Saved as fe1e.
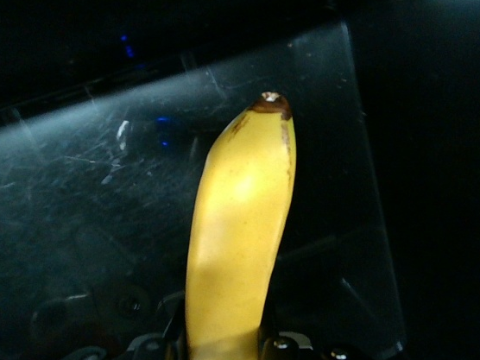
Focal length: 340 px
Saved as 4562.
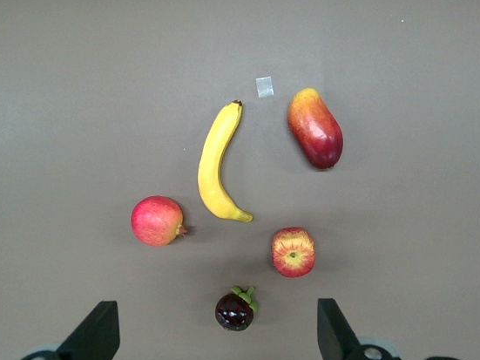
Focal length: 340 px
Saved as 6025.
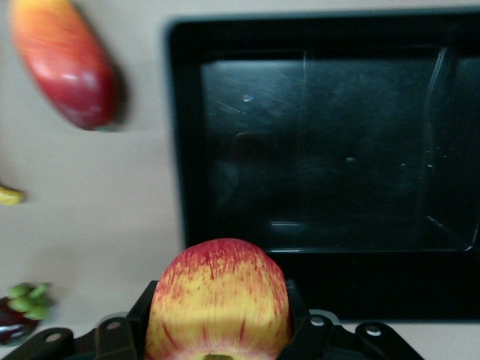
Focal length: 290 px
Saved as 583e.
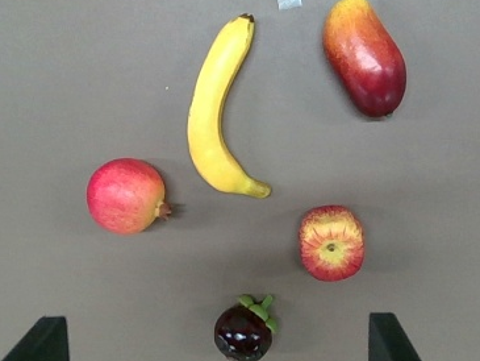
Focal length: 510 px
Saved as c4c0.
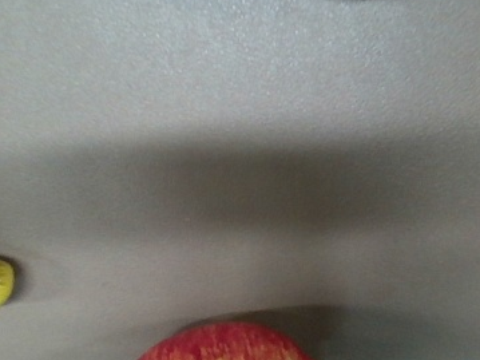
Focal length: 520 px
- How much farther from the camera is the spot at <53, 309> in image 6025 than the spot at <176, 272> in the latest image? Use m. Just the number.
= 0.228
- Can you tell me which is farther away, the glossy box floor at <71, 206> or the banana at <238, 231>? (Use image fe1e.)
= glossy box floor
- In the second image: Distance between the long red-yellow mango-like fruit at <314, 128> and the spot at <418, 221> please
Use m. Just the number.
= 0.230
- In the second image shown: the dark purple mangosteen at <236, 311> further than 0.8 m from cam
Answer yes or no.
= No.
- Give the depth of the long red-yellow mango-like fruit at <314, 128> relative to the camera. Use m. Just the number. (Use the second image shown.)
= 0.476
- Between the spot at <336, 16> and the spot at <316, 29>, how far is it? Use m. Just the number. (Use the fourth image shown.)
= 0.043
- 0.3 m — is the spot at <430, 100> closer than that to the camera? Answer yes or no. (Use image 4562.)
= No.
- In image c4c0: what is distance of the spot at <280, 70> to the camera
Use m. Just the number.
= 0.142
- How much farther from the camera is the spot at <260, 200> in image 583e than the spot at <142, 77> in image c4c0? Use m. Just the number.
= 0.413
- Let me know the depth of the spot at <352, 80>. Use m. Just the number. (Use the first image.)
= 0.172
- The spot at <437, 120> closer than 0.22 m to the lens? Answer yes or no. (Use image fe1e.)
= Yes.
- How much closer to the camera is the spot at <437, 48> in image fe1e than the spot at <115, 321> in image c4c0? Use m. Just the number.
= 0.026
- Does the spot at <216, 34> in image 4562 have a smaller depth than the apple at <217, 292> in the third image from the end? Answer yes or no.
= No.
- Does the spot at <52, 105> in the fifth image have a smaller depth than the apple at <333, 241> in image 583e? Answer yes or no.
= Yes.
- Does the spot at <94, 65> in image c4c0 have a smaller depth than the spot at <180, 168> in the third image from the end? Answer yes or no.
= Yes.
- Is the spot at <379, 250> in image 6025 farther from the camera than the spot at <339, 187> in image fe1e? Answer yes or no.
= Yes.
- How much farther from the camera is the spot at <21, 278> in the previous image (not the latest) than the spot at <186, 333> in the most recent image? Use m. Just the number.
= 0.461
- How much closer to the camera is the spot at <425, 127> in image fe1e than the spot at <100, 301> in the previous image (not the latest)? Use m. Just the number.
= 0.449
